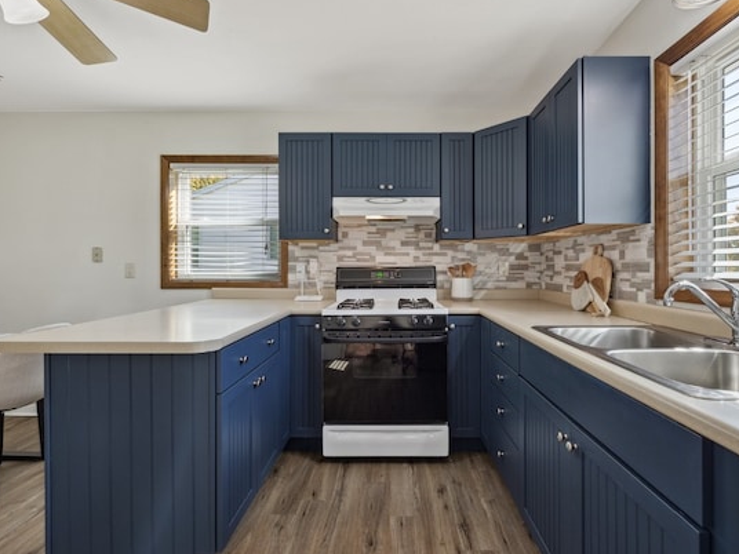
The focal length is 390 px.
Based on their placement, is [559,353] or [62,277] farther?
[62,277]

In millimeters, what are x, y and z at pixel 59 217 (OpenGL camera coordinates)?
(-2478, 484, -3291)

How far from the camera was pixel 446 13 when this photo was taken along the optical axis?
1895 mm

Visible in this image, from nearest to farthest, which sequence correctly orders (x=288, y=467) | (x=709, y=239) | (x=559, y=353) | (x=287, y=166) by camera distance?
(x=559, y=353)
(x=709, y=239)
(x=288, y=467)
(x=287, y=166)

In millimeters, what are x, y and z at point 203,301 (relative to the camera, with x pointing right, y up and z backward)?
(-1226, -179, -2983)

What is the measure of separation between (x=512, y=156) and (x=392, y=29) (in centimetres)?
106

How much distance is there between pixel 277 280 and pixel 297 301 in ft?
1.13

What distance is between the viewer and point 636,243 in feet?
6.08

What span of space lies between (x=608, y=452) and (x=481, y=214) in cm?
193

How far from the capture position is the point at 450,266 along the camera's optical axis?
3022 millimetres

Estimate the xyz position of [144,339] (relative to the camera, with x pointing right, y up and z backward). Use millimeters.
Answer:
(-804, -225, -1454)

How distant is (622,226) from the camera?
1847 mm

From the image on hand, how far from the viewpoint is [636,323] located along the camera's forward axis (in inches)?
68.1

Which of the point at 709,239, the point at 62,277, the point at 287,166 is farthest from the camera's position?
the point at 62,277

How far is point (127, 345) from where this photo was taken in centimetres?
143

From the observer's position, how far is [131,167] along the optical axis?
3.24 m

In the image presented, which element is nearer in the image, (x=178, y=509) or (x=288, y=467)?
(x=178, y=509)

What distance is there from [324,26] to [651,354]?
82.8 inches

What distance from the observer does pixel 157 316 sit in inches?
82.6

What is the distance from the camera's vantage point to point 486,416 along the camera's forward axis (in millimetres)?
2322

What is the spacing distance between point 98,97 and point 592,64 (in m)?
3.26

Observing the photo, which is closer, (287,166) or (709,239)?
(709,239)

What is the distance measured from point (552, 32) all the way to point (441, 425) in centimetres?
229
